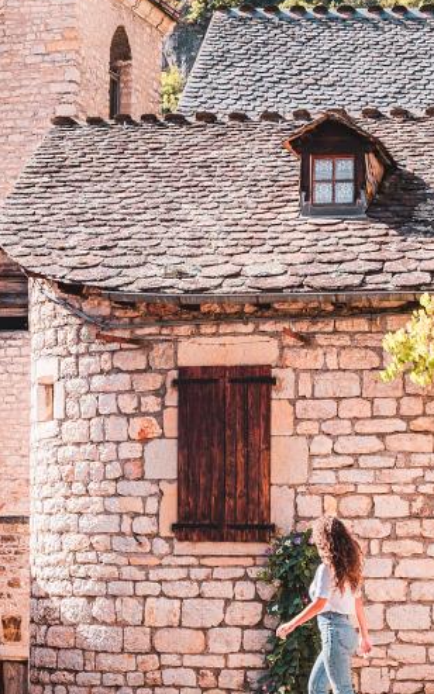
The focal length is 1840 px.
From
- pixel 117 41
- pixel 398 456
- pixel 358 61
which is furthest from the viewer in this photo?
pixel 117 41

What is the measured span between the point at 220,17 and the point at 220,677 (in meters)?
11.9

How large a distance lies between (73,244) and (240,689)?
136 inches

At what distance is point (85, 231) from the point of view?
1388 cm

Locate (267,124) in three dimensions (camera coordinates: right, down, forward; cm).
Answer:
(44, -194, 1599)

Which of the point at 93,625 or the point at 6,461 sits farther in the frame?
the point at 6,461

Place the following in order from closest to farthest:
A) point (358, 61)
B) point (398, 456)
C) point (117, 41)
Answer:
point (398, 456) → point (358, 61) → point (117, 41)

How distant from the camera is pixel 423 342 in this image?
12005 millimetres

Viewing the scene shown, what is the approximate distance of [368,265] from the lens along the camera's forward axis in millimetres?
12859

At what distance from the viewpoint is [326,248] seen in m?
13.2

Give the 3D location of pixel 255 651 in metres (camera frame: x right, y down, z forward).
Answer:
(0.26, 2.06, 12.61)

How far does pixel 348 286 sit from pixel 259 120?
3916 millimetres

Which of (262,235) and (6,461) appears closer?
(262,235)

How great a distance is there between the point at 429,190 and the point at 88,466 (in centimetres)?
343

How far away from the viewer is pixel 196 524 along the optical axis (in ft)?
41.7

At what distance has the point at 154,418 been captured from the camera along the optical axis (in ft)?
42.5

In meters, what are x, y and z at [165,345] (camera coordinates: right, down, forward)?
(-0.36, -0.01, 12.96)

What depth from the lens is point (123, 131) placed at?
16029mm

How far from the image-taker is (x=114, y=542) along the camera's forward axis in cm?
1298

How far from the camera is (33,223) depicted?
14125mm

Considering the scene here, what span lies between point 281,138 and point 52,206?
2.27 metres

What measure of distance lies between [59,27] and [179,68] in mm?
30368

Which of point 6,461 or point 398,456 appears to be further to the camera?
point 6,461
